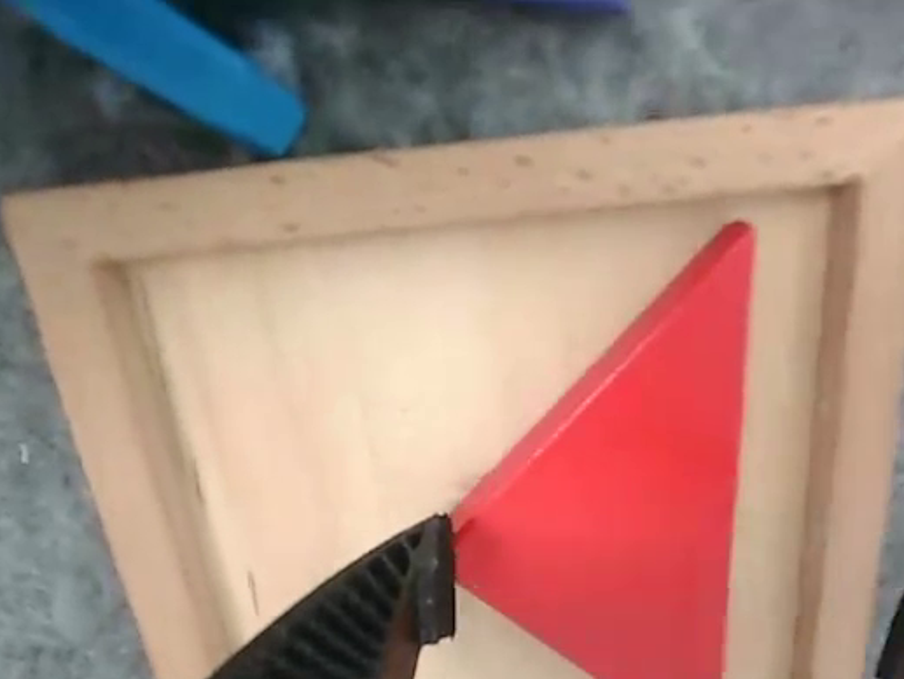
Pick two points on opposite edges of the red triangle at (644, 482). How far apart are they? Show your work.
True size ≈ 3.8 cm
Opposite edges: (490, 471), (737, 489)
Size in pixels = √((737 − 490)² + (489 − 471)²) = 248 px
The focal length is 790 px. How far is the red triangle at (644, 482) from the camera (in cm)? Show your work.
Distance = focal length × true size ÷ size in pixels = 790 × 3.8 ÷ 248 = 12.1 cm
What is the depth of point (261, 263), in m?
0.111
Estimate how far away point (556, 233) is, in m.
0.112
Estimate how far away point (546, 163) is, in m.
0.103
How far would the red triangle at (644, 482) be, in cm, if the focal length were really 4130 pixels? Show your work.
Distance = focal length × true size ÷ size in pixels = 4130 × 3.8 ÷ 248 = 63.3 cm
